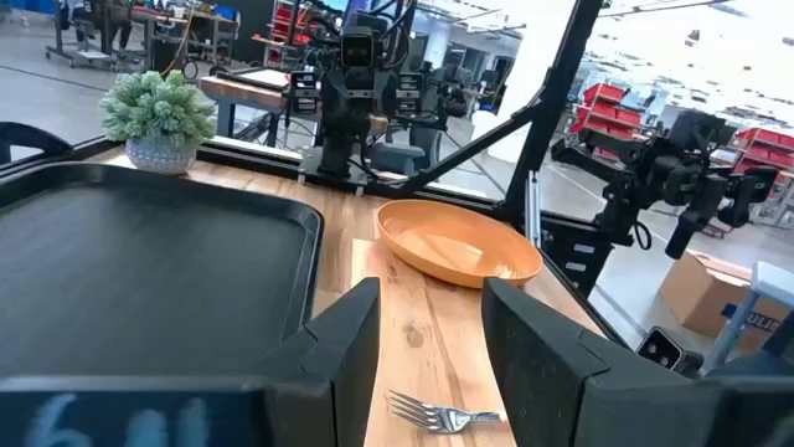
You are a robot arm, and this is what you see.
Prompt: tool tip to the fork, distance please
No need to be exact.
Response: 24 centimeters.

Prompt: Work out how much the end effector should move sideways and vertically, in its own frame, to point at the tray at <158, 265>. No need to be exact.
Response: Left 25 centimeters, down 12 centimeters.

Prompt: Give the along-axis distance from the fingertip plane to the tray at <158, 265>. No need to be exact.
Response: 27 centimeters.

